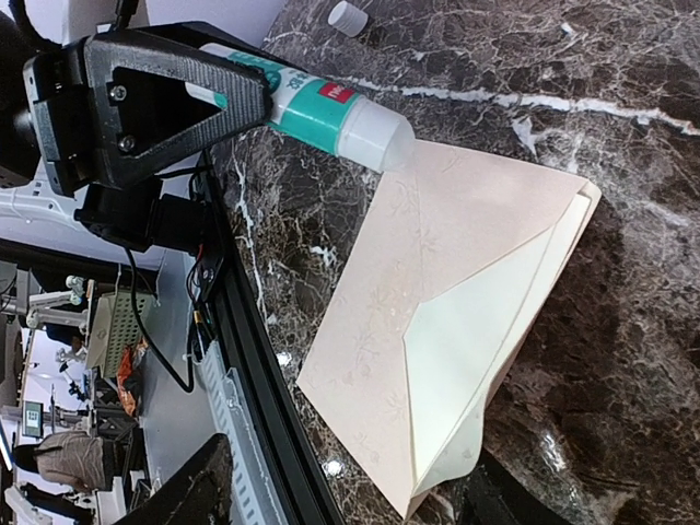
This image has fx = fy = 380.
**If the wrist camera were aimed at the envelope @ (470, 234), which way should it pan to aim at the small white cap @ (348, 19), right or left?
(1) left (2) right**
1

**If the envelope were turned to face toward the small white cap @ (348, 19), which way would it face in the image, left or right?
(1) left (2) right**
1

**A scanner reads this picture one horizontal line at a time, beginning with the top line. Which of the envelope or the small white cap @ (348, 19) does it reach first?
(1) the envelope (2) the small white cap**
2

